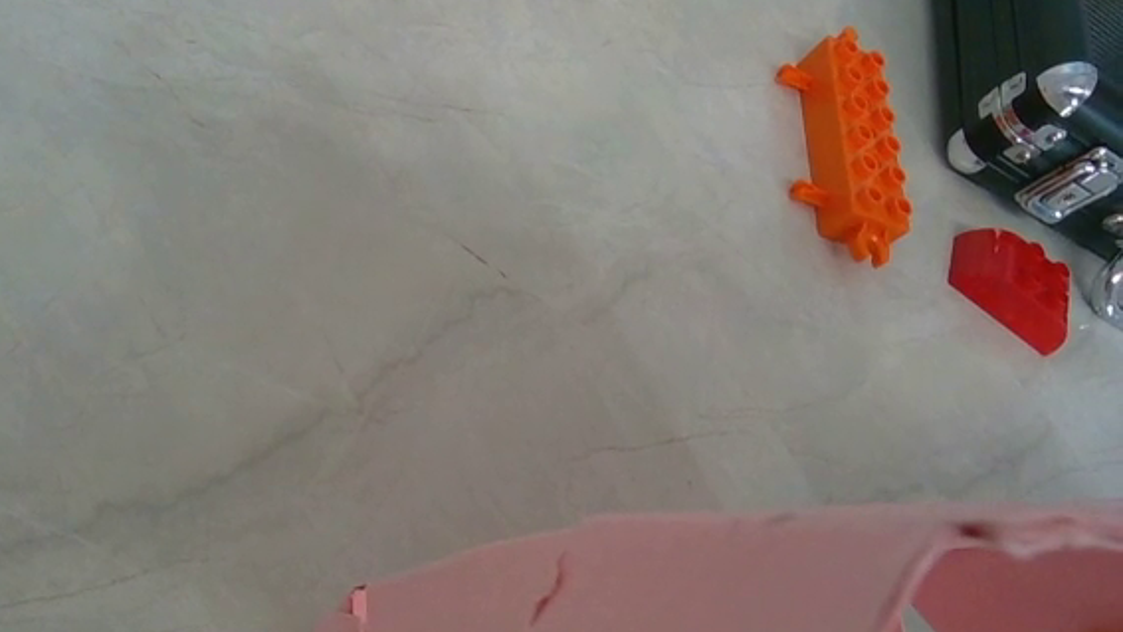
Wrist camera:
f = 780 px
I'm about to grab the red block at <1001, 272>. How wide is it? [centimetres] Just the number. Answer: 3.5
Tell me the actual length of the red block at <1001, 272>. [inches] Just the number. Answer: 2.3
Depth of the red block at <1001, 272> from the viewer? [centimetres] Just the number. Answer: 34.3
